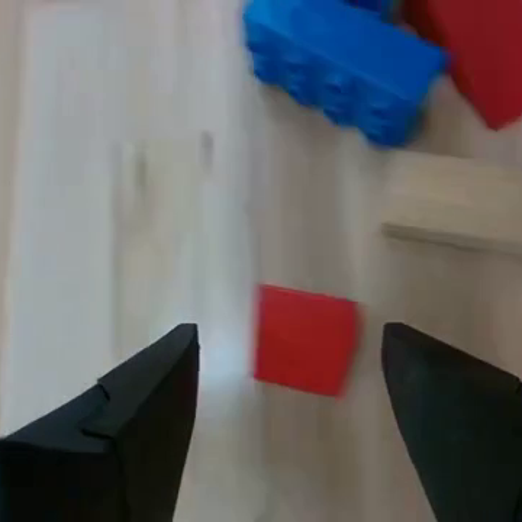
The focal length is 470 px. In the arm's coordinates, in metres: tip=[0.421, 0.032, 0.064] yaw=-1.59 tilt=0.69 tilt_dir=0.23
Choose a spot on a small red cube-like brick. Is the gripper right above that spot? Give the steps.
Small red cube-like brick: pixel (308, 321)
Going straight down, the gripper lands at: (305, 366)
Gap right in the picture ≈ 0.002 m
Gap up in the picture ≈ 0.013 m
Picture right, in the arm's axes = (cos(yaw), sin(yaw)) = (cos(-1.59), sin(-1.59)) = (-0.019, -1.000)
Picture up, in the arm's axes = (-sin(yaw), cos(yaw)) = (1.000, -0.019)
Move = gap right × picture right + gap up × picture up = 0.002 × (-0.019, -1.000) + 0.013 × (1.000, -0.019) = (0.013, -0.002) m
Goal = tip + move = (0.421, 0.032) + (0.013, -0.002) = (0.434, 0.030) m
Distance to move = √(0.013² + (-0.002)²) = 0.013 m
Lined up (within 0.02 m)? 0.013 < 0.02, so yes
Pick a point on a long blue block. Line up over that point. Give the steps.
Long blue block: pixel (347, 63)
Going straight down, the gripper lands at: (305, 366)
Gap right in the picture ≈ 0.018 m
Gap up in the picture ≈ 0.088 m
Picture right, in the arm's axes = (cos(yaw), sin(yaw)) = (cos(-1.59), sin(-1.59)) = (-0.019, -1.000)
Picture up, in the arm's axes = (-sin(yaw), cos(yaw)) = (1.000, -0.019)
Move = gap right × picture right + gap up × picture up = 0.018 × (-0.019, -1.000) + 0.088 × (1.000, -0.019) = (0.088, -0.020) m
Goal = tip + move = (0.421, 0.032) + (0.088, -0.020) = (0.509, 0.012) m
Distance to move = √(0.088² + (-0.020)²) = 0.090 m
Lined up already (within 0.02 m)? 0.090 ≥ 0.02, so no
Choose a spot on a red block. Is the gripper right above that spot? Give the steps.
Red block: pixel (505, 77)
Going straight down, the gripper lands at: (305, 366)
Gap right in the picture ≈ 0.072 m
Gap up in the picture ≈ 0.095 m
Picture right, in the arm's axes = (cos(yaw), sin(yaw)) = (cos(-1.59), sin(-1.59)) = (-0.019, -1.000)
Picture up, in the arm's axes = (-sin(yaw), cos(yaw)) = (1.000, -0.019)
Move = gap right × picture right + gap up × picture up = 0.072 × (-0.019, -1.000) + 0.095 × (1.000, -0.019) = (0.094, -0.074) m
Goal = tip + move = (0.421, 0.032) + (0.094, -0.074) = (0.515, -0.042) m
Distance to move = √(0.094² + (-0.074)²) = 0.120 m
Lined up (within 0.02 m)? 0.120 ≥ 0.02, so no
